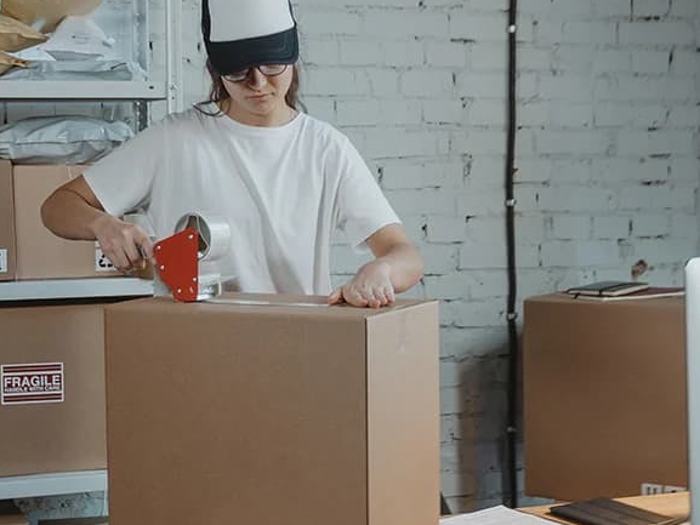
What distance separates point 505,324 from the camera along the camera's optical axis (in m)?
3.67

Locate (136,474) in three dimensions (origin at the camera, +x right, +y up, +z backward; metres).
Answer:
(-0.28, -0.28, -1.67)

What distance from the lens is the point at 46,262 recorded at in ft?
9.26

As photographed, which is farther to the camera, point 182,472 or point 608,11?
point 608,11

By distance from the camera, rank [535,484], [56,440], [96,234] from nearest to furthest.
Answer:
[96,234] → [56,440] → [535,484]

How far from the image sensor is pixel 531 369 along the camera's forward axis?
3330 millimetres

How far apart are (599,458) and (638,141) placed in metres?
1.06

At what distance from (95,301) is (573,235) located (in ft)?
4.83

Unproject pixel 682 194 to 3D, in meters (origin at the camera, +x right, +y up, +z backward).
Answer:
(0.99, 0.20, -3.86)

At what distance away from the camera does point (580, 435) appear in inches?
127

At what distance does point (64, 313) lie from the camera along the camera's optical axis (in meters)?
2.81

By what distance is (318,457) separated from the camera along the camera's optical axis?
1559 mm

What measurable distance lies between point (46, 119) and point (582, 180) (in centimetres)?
162

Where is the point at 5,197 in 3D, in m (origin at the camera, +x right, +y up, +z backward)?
(-0.75, 0.14, -2.76)

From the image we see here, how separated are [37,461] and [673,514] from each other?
145cm

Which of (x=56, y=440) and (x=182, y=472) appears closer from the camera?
(x=182, y=472)

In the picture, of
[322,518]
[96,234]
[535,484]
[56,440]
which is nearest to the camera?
[322,518]

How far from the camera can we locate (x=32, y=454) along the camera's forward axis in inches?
111

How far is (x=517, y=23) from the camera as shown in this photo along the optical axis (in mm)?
3621

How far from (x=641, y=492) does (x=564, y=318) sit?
465mm

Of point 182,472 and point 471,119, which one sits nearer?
point 182,472

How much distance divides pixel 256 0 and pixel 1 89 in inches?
36.6

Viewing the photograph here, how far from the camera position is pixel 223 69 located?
209cm
